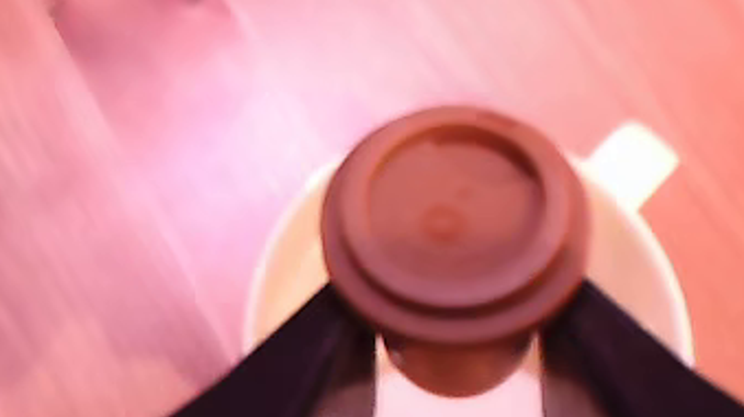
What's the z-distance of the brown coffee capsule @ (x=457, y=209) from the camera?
About 10.0 cm

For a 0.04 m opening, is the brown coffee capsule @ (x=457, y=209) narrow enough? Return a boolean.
True

